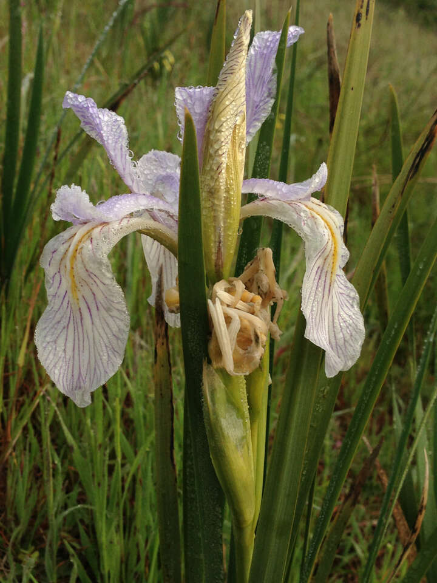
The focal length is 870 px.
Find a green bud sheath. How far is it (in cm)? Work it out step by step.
Position in the image: (224, 158)
Endpoints: (212, 282), (246, 10)
Size in pixels = √((246 - 212)² + (282 - 10)²) = 274 px
Physical size ≈ 6.4 cm
Depth = focal length × physical size / size in pixels = 870 × 6.4 / 274 = 20.3 cm
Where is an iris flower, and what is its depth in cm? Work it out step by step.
Position in the image: (153, 214)
Endpoints: (35, 342), (302, 32)
Size in pixels = √((302 - 35)² + (342 - 32)²) = 409 px
Physical size ≈ 9.4 cm
Depth = focal length × physical size / size in pixels = 870 × 9.4 / 409 = 20.0 cm
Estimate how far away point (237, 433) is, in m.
0.198
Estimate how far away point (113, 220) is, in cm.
19.4
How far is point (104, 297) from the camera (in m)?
0.198
